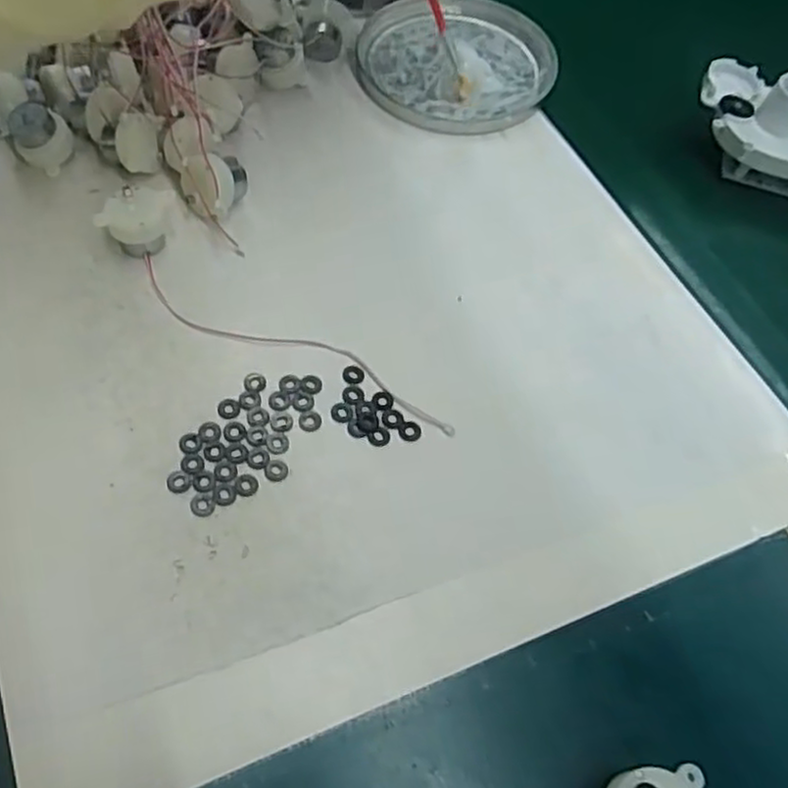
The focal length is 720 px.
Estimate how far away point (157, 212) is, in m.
0.339
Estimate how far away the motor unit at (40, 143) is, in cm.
41.4
